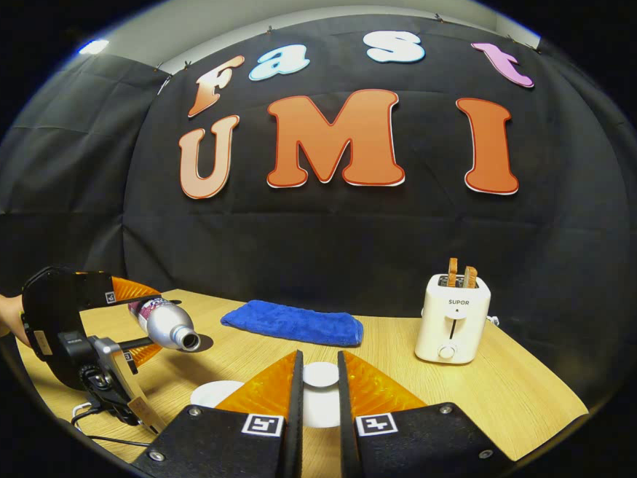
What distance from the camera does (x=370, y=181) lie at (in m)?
0.540

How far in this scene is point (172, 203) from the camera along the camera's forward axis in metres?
0.779

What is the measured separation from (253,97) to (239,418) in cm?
90.6

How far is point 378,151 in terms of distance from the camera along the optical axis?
1.709 feet

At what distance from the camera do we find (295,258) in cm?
63.5

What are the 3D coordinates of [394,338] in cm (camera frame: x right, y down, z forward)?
(17.6, 25.6, 46.9)

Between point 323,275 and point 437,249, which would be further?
point 323,275

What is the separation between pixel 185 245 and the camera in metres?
0.764

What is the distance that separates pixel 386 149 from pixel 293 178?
261 millimetres

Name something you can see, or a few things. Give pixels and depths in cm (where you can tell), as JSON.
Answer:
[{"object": "cream toaster", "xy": [453, 318], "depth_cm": 30.3}, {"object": "white teacup lid", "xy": [321, 375], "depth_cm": 11.1}, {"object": "blue cloth", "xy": [293, 322], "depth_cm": 53.6}, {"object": "bottle", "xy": [166, 324]}, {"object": "wooden table", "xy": [504, 398]}]

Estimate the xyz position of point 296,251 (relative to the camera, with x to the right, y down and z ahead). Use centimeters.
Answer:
(-5.9, 3.9, 63.2)

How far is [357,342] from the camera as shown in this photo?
437 mm

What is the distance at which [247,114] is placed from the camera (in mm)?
664

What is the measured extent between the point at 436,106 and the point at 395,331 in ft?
2.129

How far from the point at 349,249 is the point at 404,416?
53.2 centimetres

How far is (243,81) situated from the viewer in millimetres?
687

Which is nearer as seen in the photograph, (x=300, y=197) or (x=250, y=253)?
(x=300, y=197)

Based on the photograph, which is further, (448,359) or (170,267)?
(170,267)
